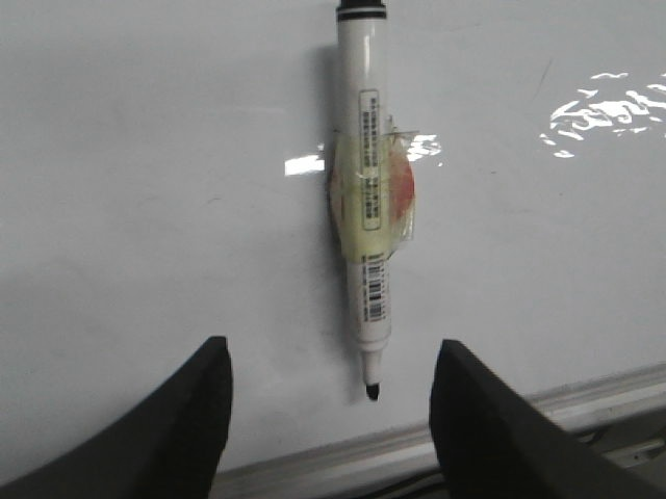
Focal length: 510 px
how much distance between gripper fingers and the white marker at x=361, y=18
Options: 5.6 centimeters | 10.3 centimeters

10.3 centimeters

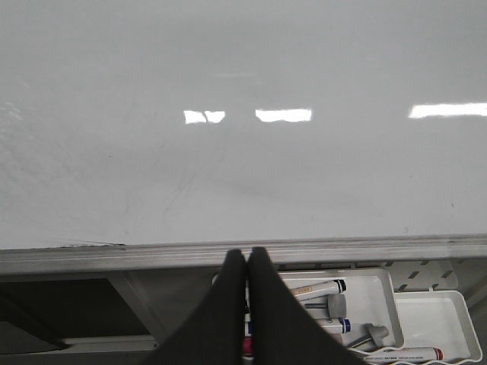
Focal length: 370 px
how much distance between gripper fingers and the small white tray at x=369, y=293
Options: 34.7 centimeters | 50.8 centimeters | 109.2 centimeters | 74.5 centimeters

34.7 centimeters

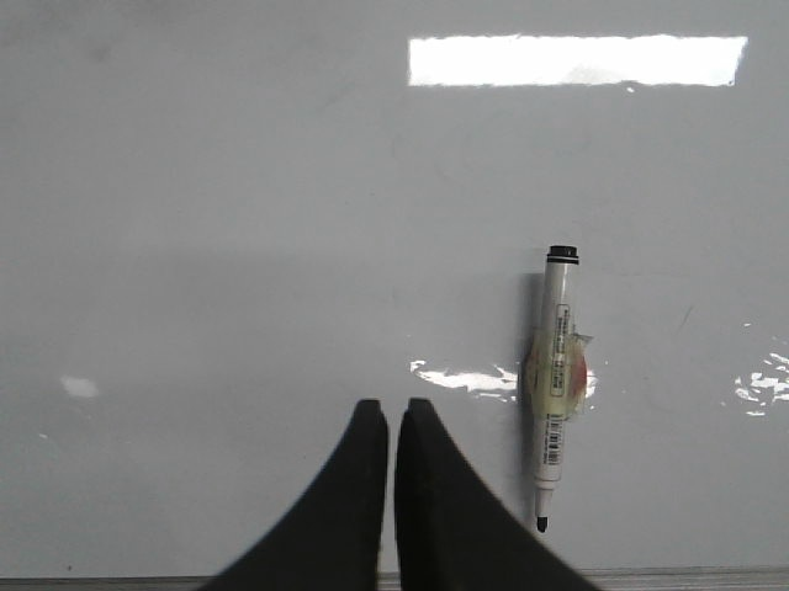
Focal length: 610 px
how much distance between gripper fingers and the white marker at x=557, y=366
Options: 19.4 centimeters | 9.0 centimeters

19.4 centimeters

